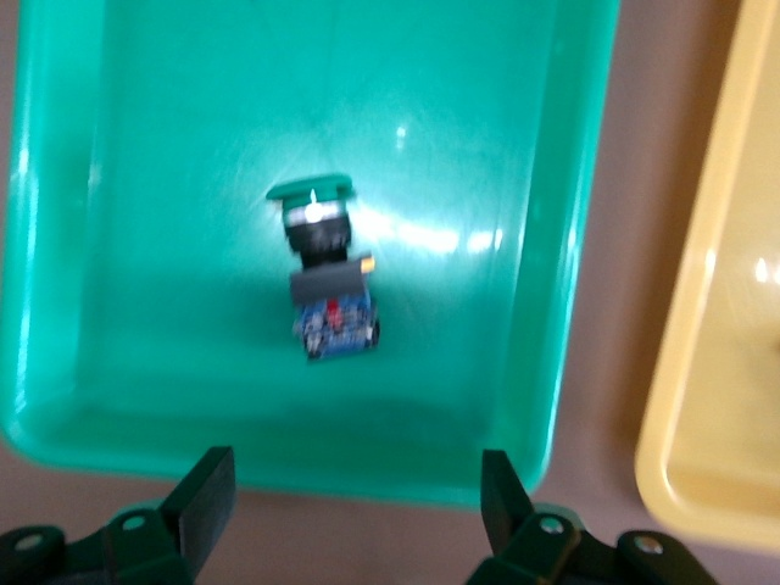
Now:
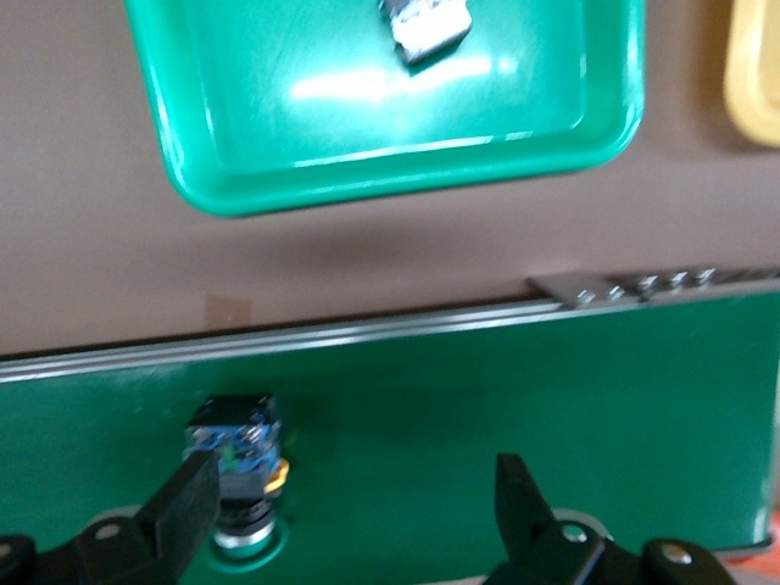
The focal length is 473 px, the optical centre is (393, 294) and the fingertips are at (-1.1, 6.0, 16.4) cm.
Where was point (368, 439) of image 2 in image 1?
out of view
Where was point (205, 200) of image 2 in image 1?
[31, 447]
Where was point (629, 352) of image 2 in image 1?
out of view
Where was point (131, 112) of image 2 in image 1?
out of view
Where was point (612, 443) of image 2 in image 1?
out of view
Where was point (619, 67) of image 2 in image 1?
[532, 408]
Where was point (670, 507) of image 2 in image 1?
out of view
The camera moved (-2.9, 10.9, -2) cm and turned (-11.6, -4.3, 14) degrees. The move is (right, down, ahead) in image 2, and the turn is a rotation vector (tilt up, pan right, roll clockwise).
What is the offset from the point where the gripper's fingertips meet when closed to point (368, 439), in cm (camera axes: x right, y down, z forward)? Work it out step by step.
In image 1: out of view, so can't triangulate
Depth: about 24.0 cm
Right of the camera = (x - centre x) * depth / focal length = (368 - 393) * 24.0 / 473 = -1.3 cm
Down from the camera = (y - centre y) * depth / focal length = (439 - 294) * 24.0 / 473 = 7.4 cm
From the fingertips = (right, down, depth) - fingertips = (-1.3, 7.4, 24.0) - (-1.1, 6.0, 16.4) = (-0.2, 1.4, 7.6) cm
Is that point where the fingertips would close? no
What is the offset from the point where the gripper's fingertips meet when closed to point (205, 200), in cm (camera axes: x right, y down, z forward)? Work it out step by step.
In image 1: (31, 447)
Lens distortion: small
Corrected for the turn = (31, 447) rotated by (11.6, 4.3, -14) degrees = (133, 412)
Parallax in y = 412 - 200 = 212 px
Pixels from centre = 412 - 294 = 118 px
Depth = (focal length * move down - pixels from centre * move ahead) / parallax = (473 * 10.9 - 118 * (-2)) / 212 = (5155.7 - (-236)) / 212 = 5391.7 / 212 = 25.4 cm
Right of the camera = (x - centre x) * depth / focal length = (205 - 393) * 25.4 / 473 = -10.1 cm
Down from the camera = (y - centre y) * depth / focal length = (200 - 294) * 25.4 / 473 = -5.0 cm
From the fingertips = (right, down, depth) - fingertips = (-10.1, -5.0, 25.4) - (-1.1, 6.0, 16.4) = (-9.0, -11.0, 9.0) cm
Is that point where the fingertips would close? no
